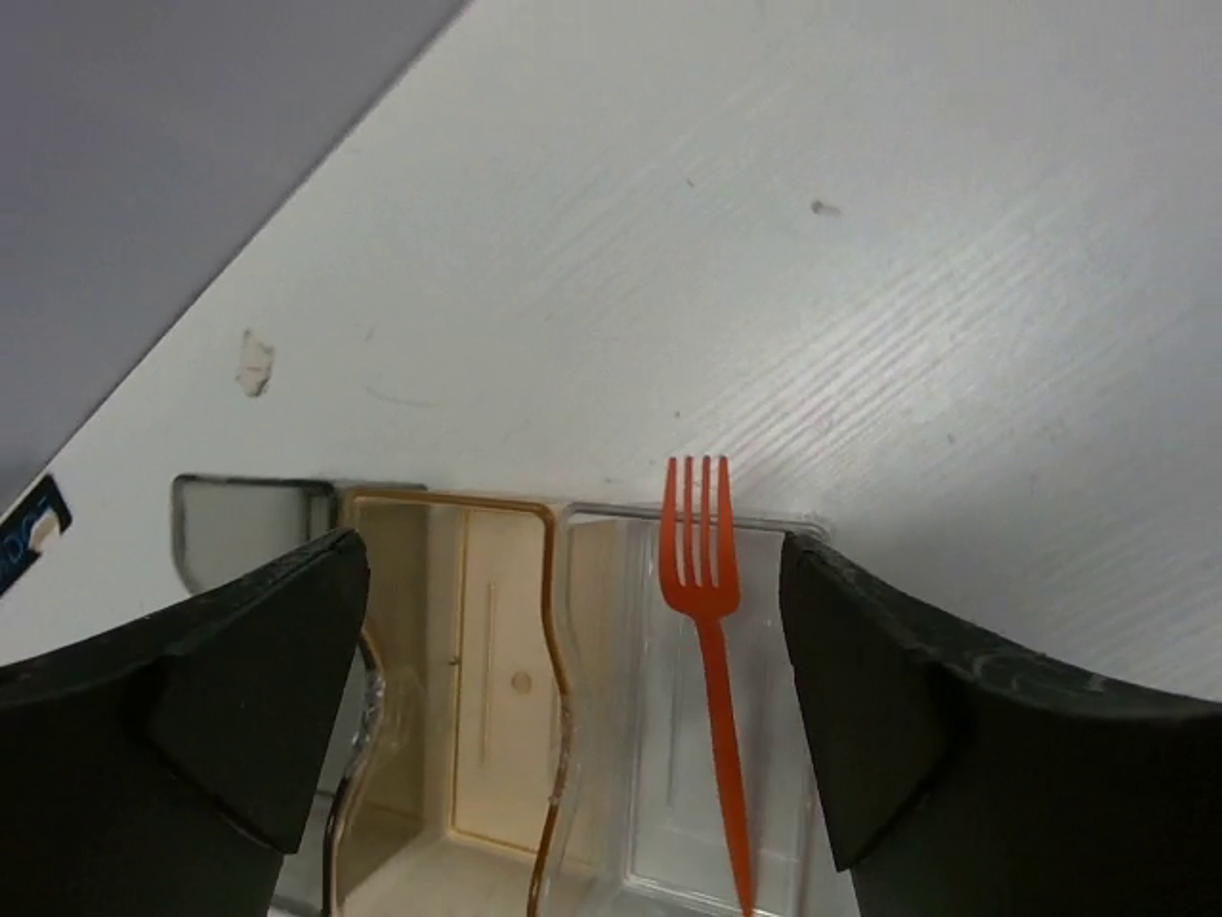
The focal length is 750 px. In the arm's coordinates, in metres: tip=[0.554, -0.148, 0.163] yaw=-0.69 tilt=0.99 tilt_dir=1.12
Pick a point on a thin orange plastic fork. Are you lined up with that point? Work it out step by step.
Thin orange plastic fork: pixel (707, 597)
Where the gripper would land if lowered vertically: (664, 540)
Offset right in the image ≈ 0.011 m
Offset up in the image ≈ -0.016 m
Image right, in the arm's axes = (cos(yaw), sin(yaw)) = (cos(-0.69), sin(-0.69)) = (0.771, -0.637)
Image up, in the arm's axes = (-sin(yaw), cos(yaw)) = (0.637, 0.771)
Move = offset right · image right + offset up · image up = 0.011 · (0.771, -0.637) + (-0.016) · (0.637, 0.771) = (-0.002, -0.019) m
Target = tip + move = (0.554, -0.148) + (-0.002, -0.019) = (0.552, -0.167) m
Length of the move = √((-0.002)² + (-0.019)²) = 0.019 m
Lined up (within 0.02 m)? 0.019 < 0.02, so yes
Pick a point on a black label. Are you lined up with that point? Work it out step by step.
Black label: pixel (41, 516)
Where the gripper would land if lowered vertically: (664, 540)
Offset right in the image ≈ -0.383 m
Offset up in the image ≈ 0.007 m
Image right, in the arm's axes = (cos(yaw), sin(yaw)) = (cos(-0.69), sin(-0.69)) = (0.771, -0.637)
Image up, in the arm's axes = (-sin(yaw), cos(yaw)) = (0.637, 0.771)
Move = offset right · image right + offset up · image up = -0.383 · (0.771, -0.637) + 0.007 · (0.637, 0.771) = (-0.291, 0.249) m
Target = tip + move = (0.554, -0.148) + (-0.291, 0.249) = (0.263, 0.101) m
Length of the move = √((-0.291)² + 0.249²) = 0.383 m
Lined up (within 0.02 m)? 0.383 ≥ 0.02, so no
